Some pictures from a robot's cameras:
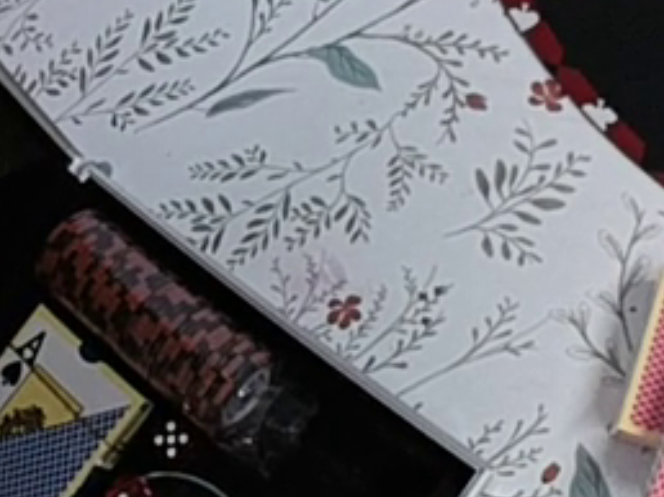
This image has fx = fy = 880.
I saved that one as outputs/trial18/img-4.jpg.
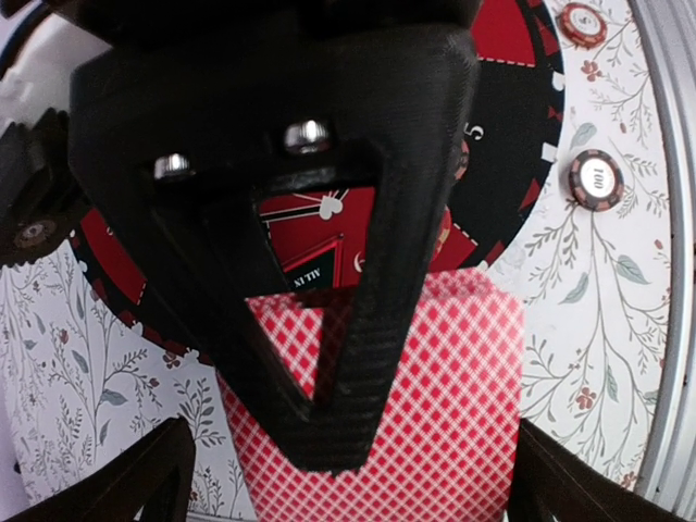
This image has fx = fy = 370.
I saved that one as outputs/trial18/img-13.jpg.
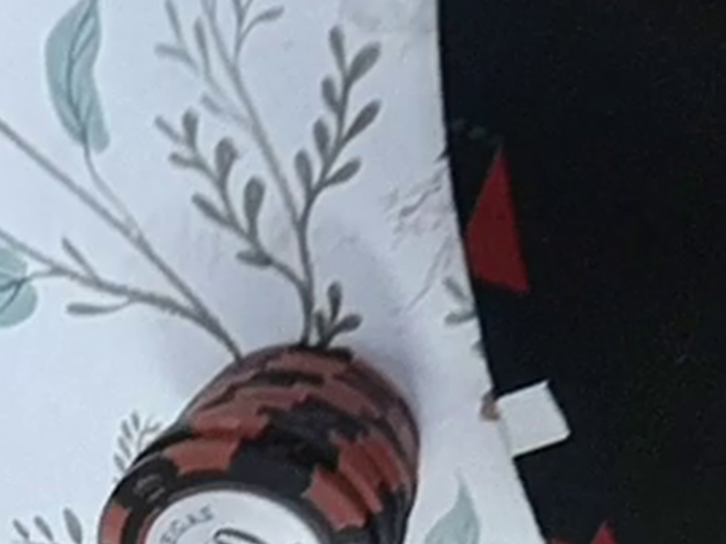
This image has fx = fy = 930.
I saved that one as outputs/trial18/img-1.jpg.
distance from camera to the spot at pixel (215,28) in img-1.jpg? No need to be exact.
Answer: The camera is 5 in from the spot at pixel (215,28) in img-1.jpg.
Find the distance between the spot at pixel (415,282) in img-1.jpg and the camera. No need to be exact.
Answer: Somewhere near 6 in.
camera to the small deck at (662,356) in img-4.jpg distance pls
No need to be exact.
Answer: Somewhere near 12 in.
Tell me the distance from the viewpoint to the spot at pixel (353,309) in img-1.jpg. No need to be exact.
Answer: Roughly 6 in from the viewpoint.
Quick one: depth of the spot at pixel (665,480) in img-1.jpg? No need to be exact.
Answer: Close to 6 in.
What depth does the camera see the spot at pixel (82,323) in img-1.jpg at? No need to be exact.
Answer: It's 6 in away.
